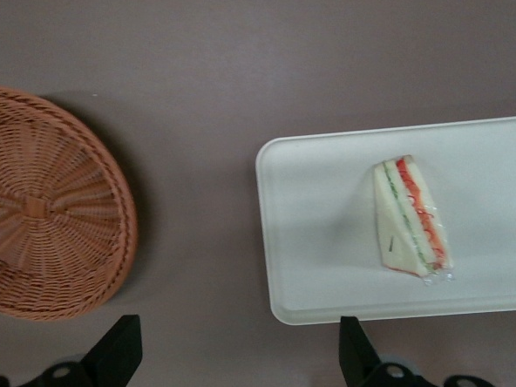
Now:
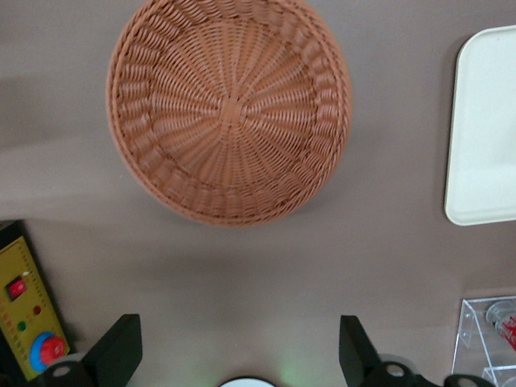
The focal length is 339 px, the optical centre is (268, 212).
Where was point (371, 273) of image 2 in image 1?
[209, 367]
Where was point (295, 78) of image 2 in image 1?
[93, 178]
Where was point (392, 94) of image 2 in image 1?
[199, 194]
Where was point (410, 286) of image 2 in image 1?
[253, 382]
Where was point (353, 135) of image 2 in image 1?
[166, 231]
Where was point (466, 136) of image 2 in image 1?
[282, 236]
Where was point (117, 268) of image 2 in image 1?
out of view
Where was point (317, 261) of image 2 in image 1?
[151, 352]
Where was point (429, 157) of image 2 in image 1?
[248, 255]
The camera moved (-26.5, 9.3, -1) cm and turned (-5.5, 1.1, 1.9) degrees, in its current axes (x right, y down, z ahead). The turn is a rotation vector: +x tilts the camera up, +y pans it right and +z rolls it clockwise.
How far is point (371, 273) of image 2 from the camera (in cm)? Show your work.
Same point in image 1: (209, 367)
Lens distortion: small
Corrected for the turn = (209, 367) rotated by (5.5, -1.1, -1.9) degrees = (209, 332)
Parallax in x = 209 - 371 = -162 px
Pixels from centre = 209 - 268 = -59 px
Depth = (focal length × move right - pixels from centre × move ahead) / parallax = (339 × (-26.5) - (-59) × (-1)) / (-162) = (-8983.5 - 59) / (-162) = -9042.5 / (-162) = 55.8 cm
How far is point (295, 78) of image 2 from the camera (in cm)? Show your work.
Same point in image 1: (93, 178)
Lens distortion: small
Corrected for the turn = (93, 178) rotated by (5.5, -1.1, -1.9) degrees = (81, 150)
Parallax in x = 81 - 295 = -214 px
Pixels from centre = 81 - 268 = -187 px
Depth = (focal length × move right - pixels from centre × move ahead) / parallax = (339 × (-26.5) - (-187) × (-1)) / (-214) = (-8983.5 - 187) / (-214) = -9170.5 / (-214) = 42.9 cm
